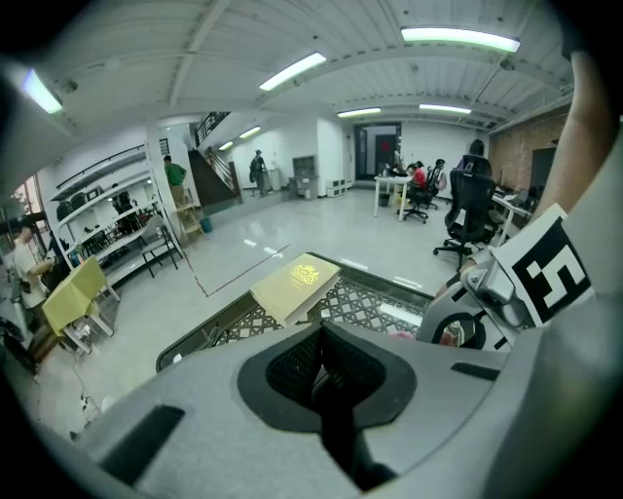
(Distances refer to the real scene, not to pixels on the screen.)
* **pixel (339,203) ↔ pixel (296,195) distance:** 152.9 cm
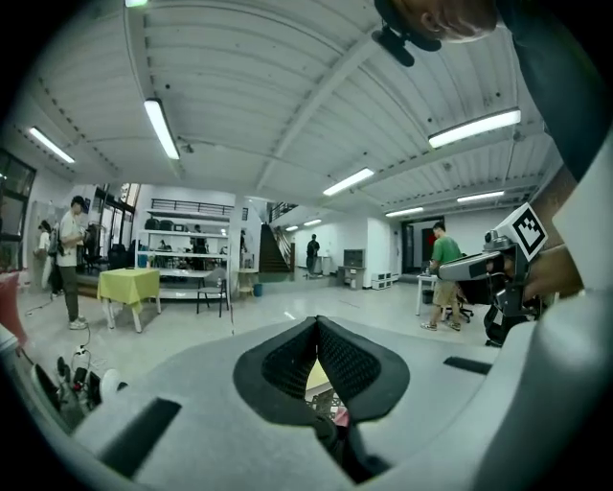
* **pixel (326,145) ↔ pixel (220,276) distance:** 285.9 cm
